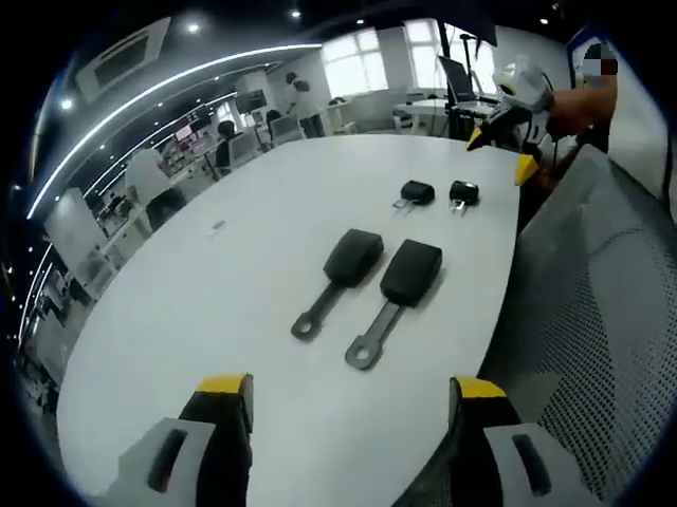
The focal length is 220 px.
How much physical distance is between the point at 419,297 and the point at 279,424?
19.0 centimetres

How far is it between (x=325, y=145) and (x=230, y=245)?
598mm

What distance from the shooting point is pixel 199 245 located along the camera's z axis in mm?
440

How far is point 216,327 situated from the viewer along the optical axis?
262mm

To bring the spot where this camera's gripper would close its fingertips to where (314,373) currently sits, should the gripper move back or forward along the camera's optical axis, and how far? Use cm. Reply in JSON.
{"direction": "forward", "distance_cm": 8.6}

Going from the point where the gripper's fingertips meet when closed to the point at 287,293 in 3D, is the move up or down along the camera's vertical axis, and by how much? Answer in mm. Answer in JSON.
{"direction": "up", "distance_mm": 28}

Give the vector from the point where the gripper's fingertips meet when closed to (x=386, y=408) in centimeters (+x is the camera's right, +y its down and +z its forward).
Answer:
(2.8, 6.1, 5.1)

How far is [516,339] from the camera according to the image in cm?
18.8

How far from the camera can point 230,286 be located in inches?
12.33

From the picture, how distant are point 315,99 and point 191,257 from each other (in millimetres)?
3705

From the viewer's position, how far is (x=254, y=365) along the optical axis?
21.6 cm

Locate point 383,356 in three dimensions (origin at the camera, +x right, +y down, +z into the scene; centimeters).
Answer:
(3.2, 8.3, 20.2)

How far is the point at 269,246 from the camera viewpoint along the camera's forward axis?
1.195ft

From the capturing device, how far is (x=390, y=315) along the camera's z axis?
0.228m

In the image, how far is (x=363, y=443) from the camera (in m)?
0.147

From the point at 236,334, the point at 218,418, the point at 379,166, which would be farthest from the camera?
the point at 379,166

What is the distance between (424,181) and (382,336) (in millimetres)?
345

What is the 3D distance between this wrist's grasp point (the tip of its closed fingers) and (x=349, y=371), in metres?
0.090

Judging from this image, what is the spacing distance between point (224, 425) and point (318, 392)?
14.1 centimetres

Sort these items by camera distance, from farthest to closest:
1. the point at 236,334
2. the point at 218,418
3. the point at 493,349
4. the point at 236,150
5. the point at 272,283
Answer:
the point at 236,150
the point at 272,283
the point at 236,334
the point at 493,349
the point at 218,418

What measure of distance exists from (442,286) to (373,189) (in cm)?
26.5

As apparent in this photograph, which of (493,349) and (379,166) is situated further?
(379,166)

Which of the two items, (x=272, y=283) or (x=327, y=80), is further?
(x=327, y=80)

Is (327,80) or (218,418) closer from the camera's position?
(218,418)

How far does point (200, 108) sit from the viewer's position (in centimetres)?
250.8

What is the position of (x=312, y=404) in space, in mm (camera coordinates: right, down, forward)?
(-34, 124, 179)

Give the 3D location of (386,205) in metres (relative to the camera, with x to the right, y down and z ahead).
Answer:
(0.064, -0.112, 0.379)
